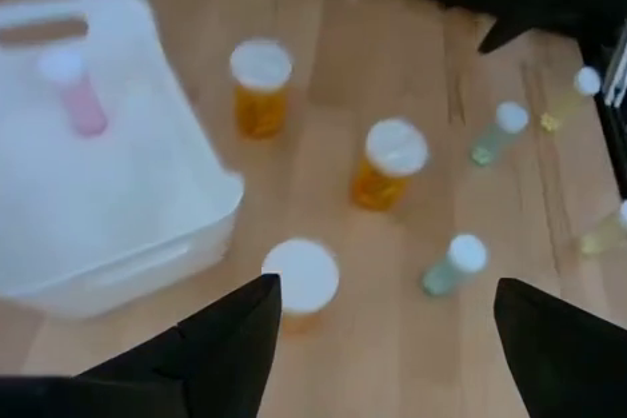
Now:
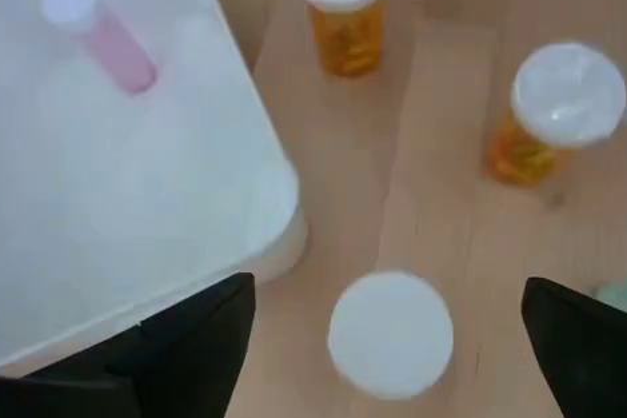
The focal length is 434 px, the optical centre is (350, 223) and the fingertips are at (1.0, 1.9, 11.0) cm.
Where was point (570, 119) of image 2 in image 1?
[397, 159]
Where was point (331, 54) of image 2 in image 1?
[245, 121]
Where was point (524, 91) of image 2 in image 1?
[372, 143]
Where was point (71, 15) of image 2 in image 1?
[65, 74]
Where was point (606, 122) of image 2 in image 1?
[417, 162]
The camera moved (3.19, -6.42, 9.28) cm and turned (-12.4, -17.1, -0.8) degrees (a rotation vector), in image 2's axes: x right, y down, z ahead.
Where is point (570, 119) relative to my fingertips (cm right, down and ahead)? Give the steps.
Same point in image 1: (397, 159)
Lens distortion: small
Without the rotation = (397, 159) rotated by (12.4, 17.1, 0.8) degrees = (547, 49)
Shift in y = 49 − 119 = -70 px
Pixels from centre = 49 − 223 = -174 px
Depth = (focal length × move down − pixels from centre × move ahead) / shift = (434 × (-6.42) − (-174) × 9.28) / (-70) = (-2786.28 − (-1614.72)) / (-70) = -1171.56 / (-70) = 16.7 cm
Right of the camera = (x − centre x) × depth / focal length = (570 − 350) × 16.7 / 434 = 8.5 cm
Down from the camera = (y − centre y) × depth / focal length = (119 − 223) × 16.7 / 434 = -4.0 cm
From the fingertips = (right, down, depth) − fingertips = (8.5, -4.0, 16.7) − (1.0, 1.9, 11.0) = (7.5, -5.9, 5.7) cm
Between the fingers? no
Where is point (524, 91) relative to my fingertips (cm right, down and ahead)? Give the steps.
Same point in image 1: (372, 143)
Lens distortion: small
Without the rotation = (372, 143) rotated by (12.4, 17.1, 0.8) degrees = (517, 32)
Shift in y = 32 − 91 = -59 px
Pixels from centre = 32 − 223 = -191 px
Depth = (focal length × move down − pixels from centre × move ahead) / shift = (434 × (-6.42) − (-191) × 9.28) / (-59) = (-2786.28 − (-1772.48)) / (-59) = -1013.8 / (-59) = 17.2 cm
Right of the camera = (x − centre x) × depth / focal length = (524 − 350) × 17.2 / 434 = 6.9 cm
Down from the camera = (y − centre y) × depth / focal length = (91 − 223) × 17.2 / 434 = -5.2 cm
From the fingertips = (right, down, depth) − fingertips = (6.9, -5.2, 17.2) − (1.0, 1.9, 11.0) = (5.9, -7.1, 6.2) cm
Between the fingers? no
